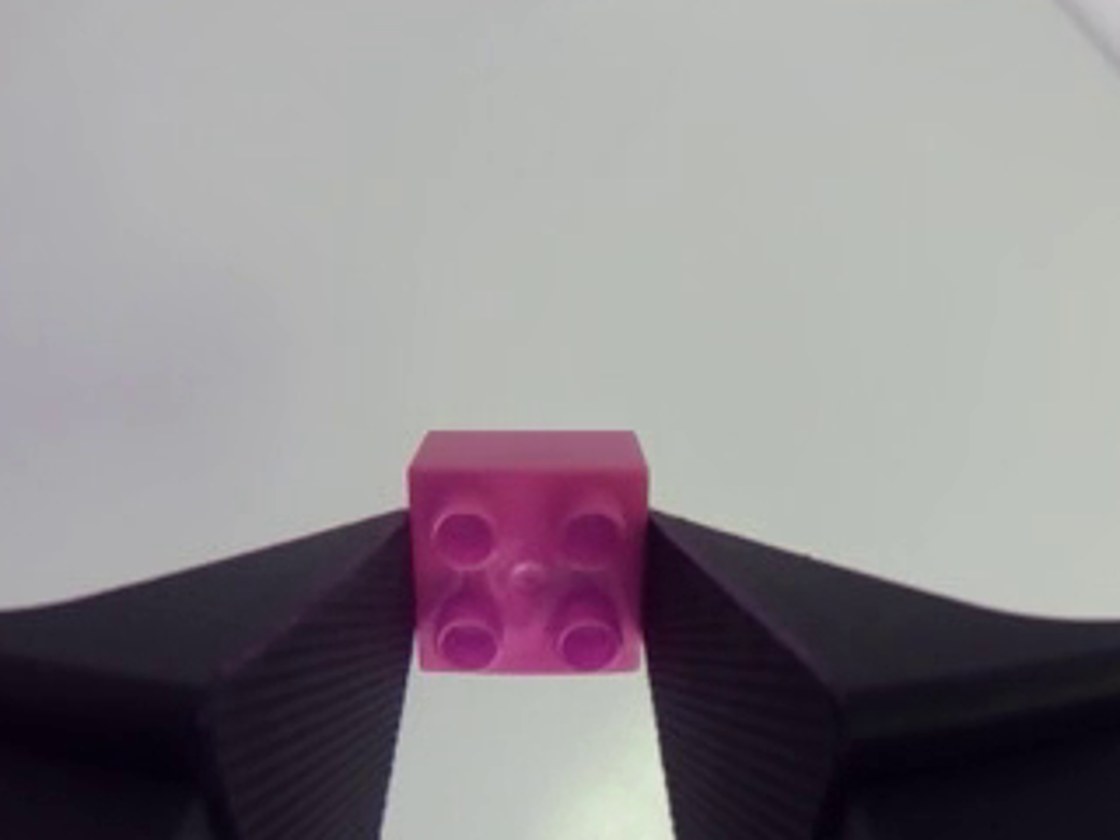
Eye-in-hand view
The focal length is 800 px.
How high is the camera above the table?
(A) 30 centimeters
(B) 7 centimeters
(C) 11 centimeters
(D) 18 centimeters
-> (A) 30 centimeters
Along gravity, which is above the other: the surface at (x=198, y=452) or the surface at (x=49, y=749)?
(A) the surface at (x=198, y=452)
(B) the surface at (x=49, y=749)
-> (B) the surface at (x=49, y=749)
